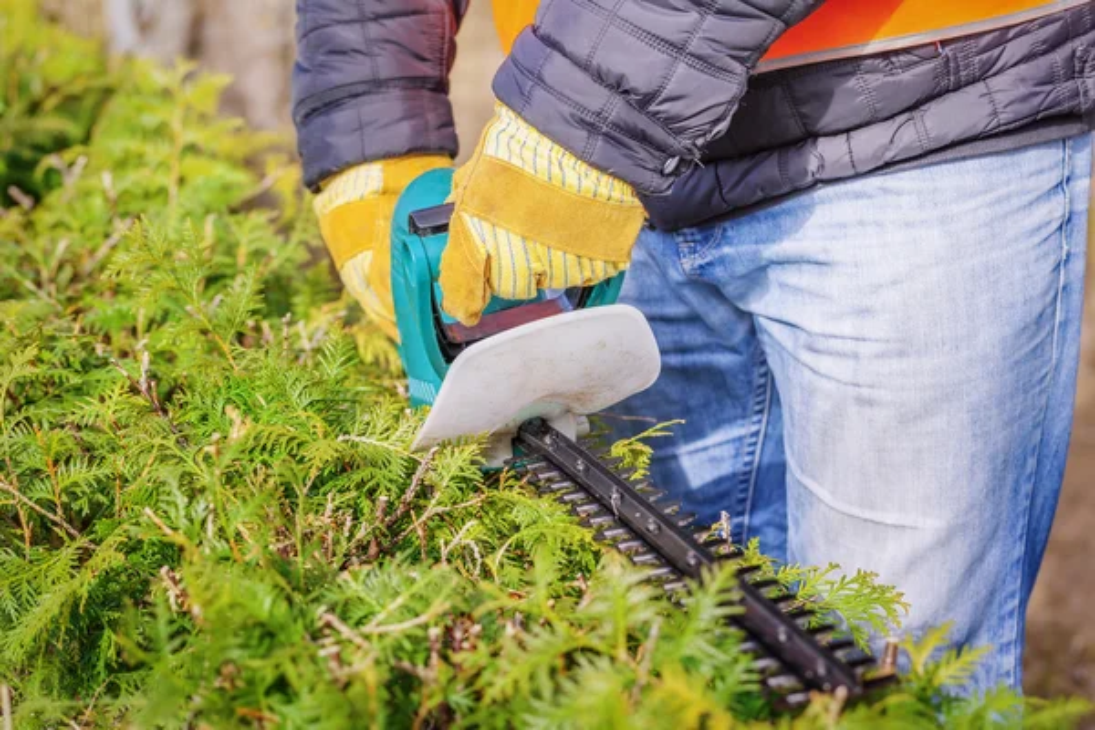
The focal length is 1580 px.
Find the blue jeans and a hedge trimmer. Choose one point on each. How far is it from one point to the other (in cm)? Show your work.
Blue jeans: pixel (884, 378), depth ≈ 121.5 cm
Hedge trimmer: pixel (550, 415), depth ≈ 115.7 cm
Difference across the image ≈ 25.8 cm
Depth difference = 121.5 - 115.7 = 5.8 cm
Total distance = √(difference across the image² + depth difference²) = √(25.8² + 5.8²) = 26.4 cm
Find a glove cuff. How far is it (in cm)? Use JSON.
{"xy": [550, 159], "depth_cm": 111.5}
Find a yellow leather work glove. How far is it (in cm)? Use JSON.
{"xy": [531, 221], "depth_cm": 112.1}
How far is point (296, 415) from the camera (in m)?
1.095
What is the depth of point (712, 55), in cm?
107.5
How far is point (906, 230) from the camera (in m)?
1.191
